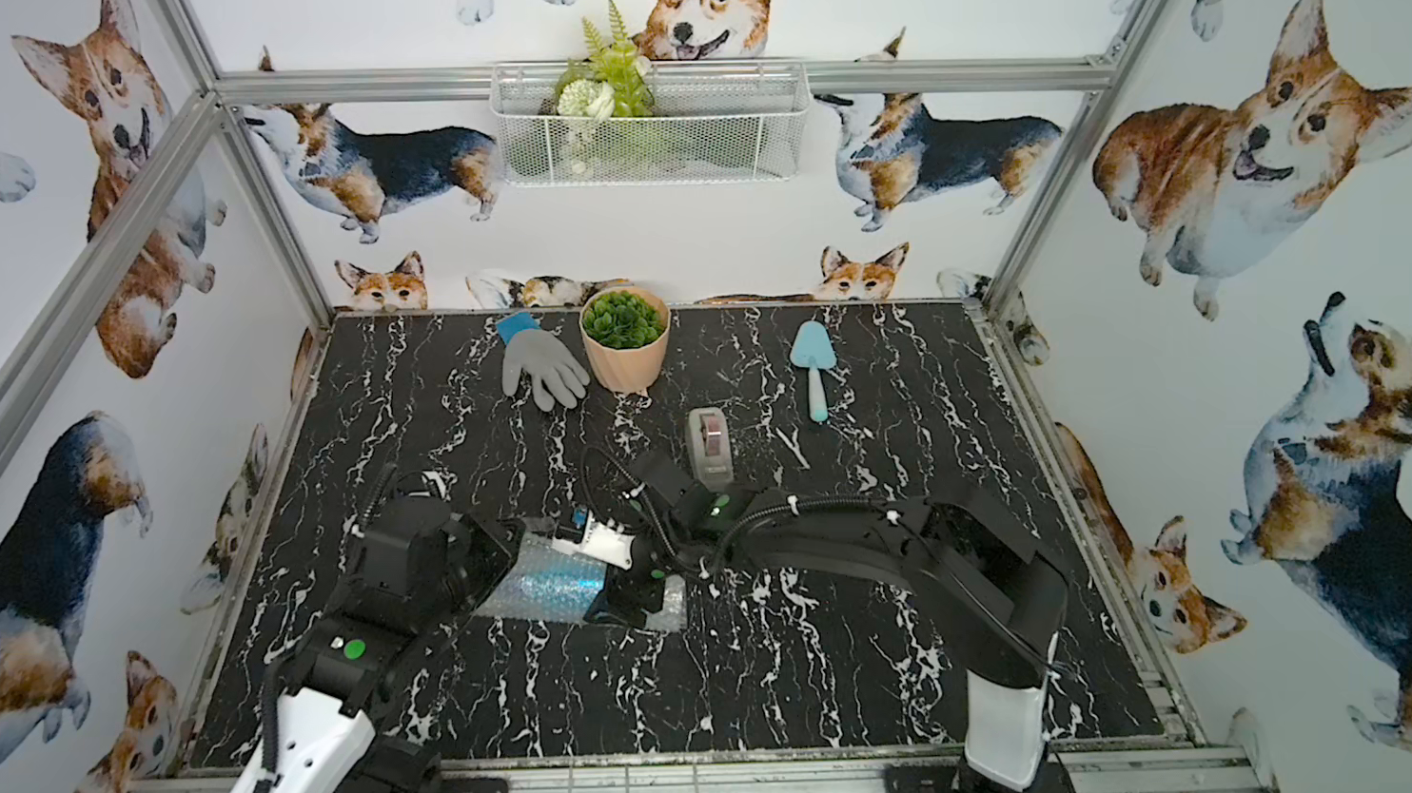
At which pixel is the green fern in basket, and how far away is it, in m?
(610, 79), 0.838 m
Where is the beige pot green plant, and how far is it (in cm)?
(625, 334), 104.7 cm
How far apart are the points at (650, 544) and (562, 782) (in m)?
0.284
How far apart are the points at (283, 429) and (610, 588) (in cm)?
67.2
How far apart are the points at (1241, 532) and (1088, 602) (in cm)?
18.8
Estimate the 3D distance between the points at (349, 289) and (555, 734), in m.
0.818
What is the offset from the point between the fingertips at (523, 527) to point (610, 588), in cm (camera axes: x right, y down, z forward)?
9.6, 6.3, -1.3
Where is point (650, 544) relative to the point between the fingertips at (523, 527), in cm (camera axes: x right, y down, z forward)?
13.9, 1.5, -1.5
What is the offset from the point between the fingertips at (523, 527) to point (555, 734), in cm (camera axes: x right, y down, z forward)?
3.2, 24.2, 2.5
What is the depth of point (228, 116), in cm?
95.3
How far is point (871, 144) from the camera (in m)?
1.061
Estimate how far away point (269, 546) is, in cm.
96.5
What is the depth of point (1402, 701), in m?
0.629
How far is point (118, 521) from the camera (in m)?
0.755
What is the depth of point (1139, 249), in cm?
94.0
